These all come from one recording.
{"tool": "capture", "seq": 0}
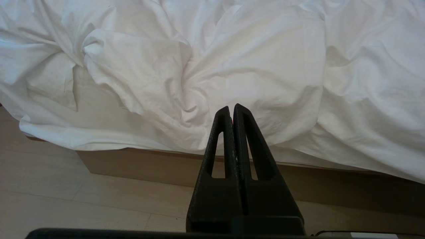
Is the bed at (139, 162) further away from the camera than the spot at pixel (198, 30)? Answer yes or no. Yes
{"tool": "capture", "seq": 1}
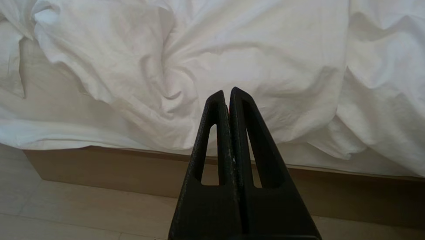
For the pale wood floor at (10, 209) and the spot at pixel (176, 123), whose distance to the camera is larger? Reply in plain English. The pale wood floor at (10, 209) lies farther out.
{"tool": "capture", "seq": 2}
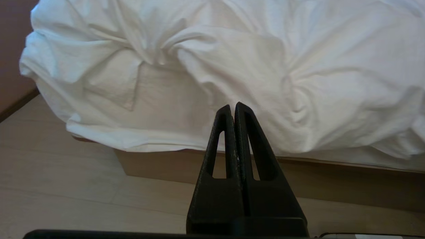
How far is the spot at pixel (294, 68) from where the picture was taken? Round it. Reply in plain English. About 0.38 m from the camera.
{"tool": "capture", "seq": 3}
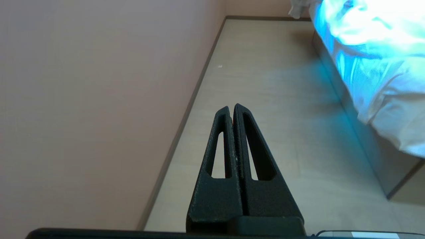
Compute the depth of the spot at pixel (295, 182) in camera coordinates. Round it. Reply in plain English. About 0.88 m.
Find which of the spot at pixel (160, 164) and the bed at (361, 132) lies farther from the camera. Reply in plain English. The bed at (361, 132) is the more distant one.
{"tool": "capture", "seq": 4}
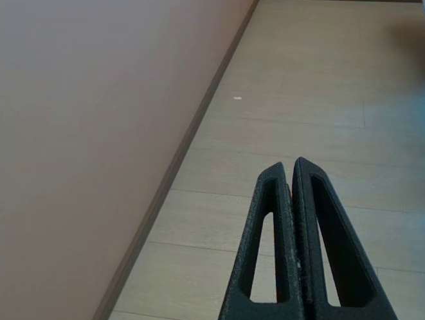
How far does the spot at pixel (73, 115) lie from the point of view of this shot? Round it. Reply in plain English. Depth: 0.74 m.
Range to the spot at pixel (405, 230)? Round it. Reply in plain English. About 1.01 m.
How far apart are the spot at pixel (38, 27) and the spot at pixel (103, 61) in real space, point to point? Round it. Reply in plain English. Around 0.19 m, point to point.
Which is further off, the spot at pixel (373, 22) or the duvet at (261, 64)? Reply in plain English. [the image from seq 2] The spot at pixel (373, 22) lies farther out.
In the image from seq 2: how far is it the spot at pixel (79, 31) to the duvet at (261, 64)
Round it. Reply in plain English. Around 0.43 m.
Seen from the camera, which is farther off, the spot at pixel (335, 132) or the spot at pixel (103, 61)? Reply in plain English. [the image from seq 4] The spot at pixel (335, 132), I'd say.
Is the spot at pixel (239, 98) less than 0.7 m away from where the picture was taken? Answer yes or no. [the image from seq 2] Yes
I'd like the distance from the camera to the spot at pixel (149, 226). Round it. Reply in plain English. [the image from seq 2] Somewhere near 0.80 m.
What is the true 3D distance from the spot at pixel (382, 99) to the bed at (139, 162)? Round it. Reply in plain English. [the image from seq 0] Approximately 0.73 m.
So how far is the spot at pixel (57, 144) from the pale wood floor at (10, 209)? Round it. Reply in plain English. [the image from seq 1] I get 0.44 m.
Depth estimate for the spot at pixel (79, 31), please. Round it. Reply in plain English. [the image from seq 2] The camera is 0.50 m from the spot at pixel (79, 31).
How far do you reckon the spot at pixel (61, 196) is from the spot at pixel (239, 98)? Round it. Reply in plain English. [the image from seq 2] The distance is about 0.93 m.
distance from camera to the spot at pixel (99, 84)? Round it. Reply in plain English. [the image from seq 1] 0.33 m from the camera.
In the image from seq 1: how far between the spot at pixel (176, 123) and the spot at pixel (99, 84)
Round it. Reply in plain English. Around 0.10 m.
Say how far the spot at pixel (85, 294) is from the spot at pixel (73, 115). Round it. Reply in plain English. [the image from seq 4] I'd say 0.34 m.
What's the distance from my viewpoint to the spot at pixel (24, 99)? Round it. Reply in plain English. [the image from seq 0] 0.63 m, roughly.
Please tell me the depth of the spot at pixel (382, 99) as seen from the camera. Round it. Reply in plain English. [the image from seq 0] 0.38 m from the camera.
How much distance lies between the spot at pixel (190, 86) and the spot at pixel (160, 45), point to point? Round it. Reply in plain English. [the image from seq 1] About 0.07 m.
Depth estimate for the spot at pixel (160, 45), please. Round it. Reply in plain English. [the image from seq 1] It's about 0.36 m away.
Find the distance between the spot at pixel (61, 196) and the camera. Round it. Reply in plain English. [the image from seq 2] 0.89 m, roughly.
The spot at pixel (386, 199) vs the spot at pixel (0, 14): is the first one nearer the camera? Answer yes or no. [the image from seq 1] No
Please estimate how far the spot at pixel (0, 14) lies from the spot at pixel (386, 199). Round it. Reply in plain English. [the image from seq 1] Straight line: 0.90 m.
